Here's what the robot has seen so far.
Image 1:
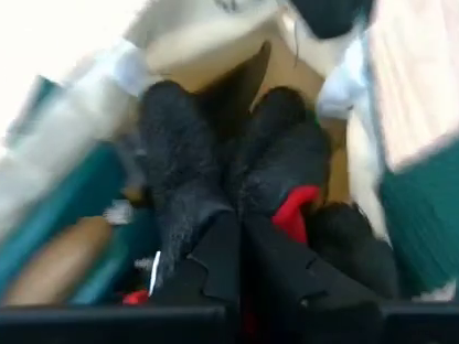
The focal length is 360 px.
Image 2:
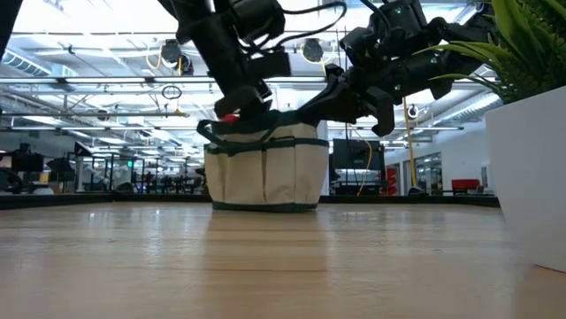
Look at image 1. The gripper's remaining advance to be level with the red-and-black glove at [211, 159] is 0.009 m.
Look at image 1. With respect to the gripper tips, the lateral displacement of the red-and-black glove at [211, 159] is 0.007 m left.
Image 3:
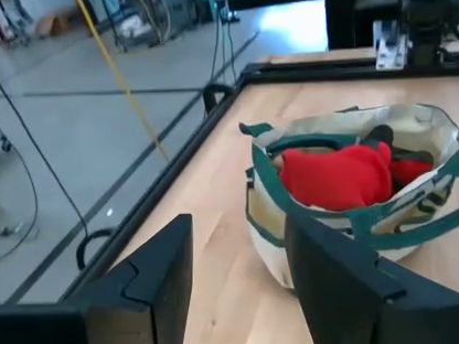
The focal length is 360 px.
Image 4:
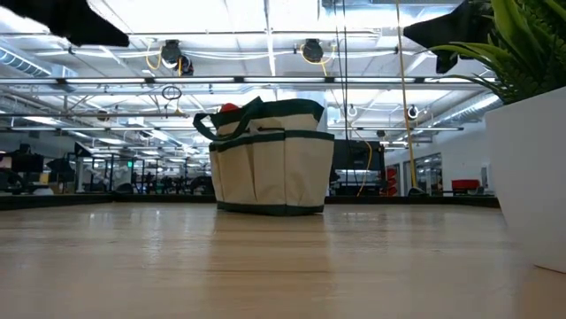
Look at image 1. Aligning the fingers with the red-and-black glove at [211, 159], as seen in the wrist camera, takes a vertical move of 0.018 m up.
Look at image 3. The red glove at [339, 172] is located 0.205 m from the end effector's fingertips.
